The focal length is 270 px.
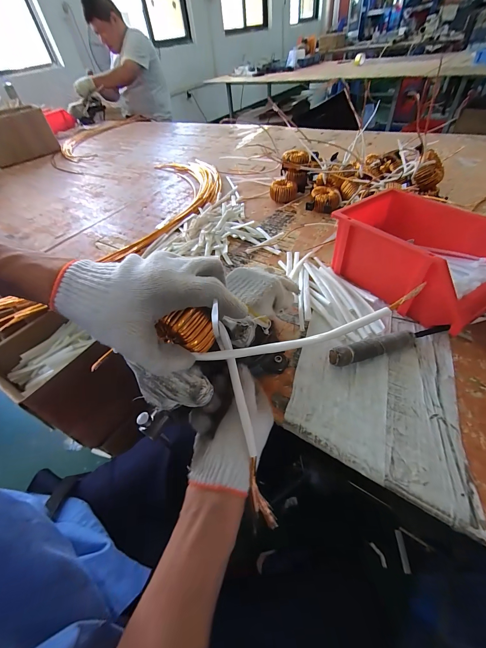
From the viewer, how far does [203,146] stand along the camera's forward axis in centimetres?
125.0

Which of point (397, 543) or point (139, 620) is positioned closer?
point (139, 620)

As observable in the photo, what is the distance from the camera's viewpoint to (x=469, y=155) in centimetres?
79.8

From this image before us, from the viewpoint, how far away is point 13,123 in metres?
1.426

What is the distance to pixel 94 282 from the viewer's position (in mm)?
229

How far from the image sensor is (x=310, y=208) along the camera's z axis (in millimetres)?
694

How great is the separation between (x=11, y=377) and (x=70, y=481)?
0.666m

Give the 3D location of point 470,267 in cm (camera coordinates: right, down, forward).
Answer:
(34.7, -8.6, 40.8)

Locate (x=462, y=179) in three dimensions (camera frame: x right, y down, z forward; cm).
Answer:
(60.9, -40.0, 73.9)

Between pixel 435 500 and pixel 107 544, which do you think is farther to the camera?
pixel 107 544

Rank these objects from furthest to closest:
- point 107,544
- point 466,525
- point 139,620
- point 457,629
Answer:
point 457,629
point 107,544
point 466,525
point 139,620

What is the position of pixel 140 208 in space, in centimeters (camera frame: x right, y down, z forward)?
(-32.4, -36.8, 84.7)

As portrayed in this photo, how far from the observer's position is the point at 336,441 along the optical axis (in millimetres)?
321

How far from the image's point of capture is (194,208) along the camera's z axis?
71.5cm

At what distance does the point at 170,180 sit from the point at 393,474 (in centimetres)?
106.6

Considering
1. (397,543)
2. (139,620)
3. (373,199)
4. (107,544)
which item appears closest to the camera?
(139,620)

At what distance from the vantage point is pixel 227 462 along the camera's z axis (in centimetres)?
27.1

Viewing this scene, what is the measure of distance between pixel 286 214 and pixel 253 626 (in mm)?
1244

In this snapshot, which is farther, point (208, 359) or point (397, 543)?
point (397, 543)

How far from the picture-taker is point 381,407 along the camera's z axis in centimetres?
34.1

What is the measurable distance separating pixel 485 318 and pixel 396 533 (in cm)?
84.6

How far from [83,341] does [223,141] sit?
1.107m

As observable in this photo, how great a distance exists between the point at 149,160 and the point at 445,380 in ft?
4.485
